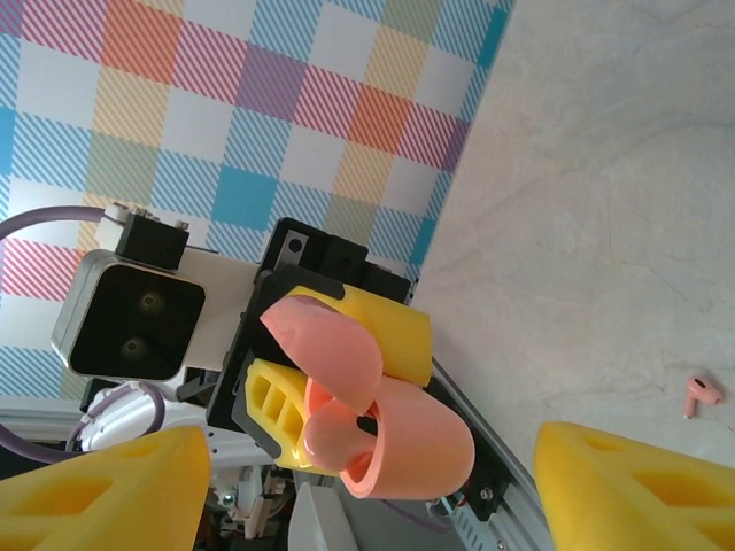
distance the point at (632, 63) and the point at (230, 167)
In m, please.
approx. 0.522 metres
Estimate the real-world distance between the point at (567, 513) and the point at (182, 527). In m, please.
approx. 0.069 metres
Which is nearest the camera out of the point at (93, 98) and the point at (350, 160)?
the point at (93, 98)
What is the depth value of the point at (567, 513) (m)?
approx. 0.079 metres
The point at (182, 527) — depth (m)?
approx. 0.081 metres
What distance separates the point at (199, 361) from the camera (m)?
approx. 0.188 metres
